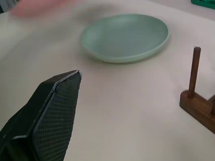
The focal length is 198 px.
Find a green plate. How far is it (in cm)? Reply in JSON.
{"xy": [125, 36], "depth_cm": 44.8}
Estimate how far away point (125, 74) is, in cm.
34.3
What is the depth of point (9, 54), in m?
0.423
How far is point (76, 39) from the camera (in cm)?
45.6
